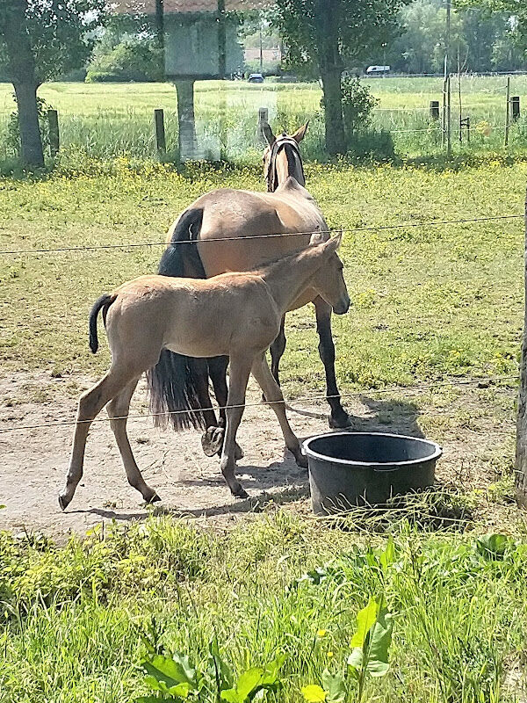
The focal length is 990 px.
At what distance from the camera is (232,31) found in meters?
20.5

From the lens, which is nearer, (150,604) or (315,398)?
(150,604)

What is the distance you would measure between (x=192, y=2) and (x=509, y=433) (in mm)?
15557

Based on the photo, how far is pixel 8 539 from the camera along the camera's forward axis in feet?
14.2

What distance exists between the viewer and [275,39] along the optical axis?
2211 centimetres

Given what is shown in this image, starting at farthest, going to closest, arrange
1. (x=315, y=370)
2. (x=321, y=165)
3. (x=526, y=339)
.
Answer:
(x=321, y=165) > (x=315, y=370) > (x=526, y=339)

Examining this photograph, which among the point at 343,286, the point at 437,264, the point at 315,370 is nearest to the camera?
the point at 343,286

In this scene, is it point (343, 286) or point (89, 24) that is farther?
point (89, 24)

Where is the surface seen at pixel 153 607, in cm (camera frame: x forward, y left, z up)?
(369, 41, -96)

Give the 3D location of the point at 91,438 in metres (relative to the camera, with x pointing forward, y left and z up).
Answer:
(6.46, 1.13, -0.57)

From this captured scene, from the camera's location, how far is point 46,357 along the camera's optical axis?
8203 millimetres

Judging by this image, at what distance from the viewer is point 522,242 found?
1247 cm

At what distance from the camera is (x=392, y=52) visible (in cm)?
2409

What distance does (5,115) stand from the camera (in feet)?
78.9

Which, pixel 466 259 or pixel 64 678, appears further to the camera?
pixel 466 259

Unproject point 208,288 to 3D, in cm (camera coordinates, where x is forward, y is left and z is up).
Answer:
(544, 30, 35)

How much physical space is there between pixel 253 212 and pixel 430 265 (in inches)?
203

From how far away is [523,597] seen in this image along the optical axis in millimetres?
3502

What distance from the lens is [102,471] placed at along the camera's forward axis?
589cm

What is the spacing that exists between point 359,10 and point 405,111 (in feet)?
15.3

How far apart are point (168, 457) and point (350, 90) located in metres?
18.0

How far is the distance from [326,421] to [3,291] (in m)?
4.69

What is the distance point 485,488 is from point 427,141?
19138 millimetres
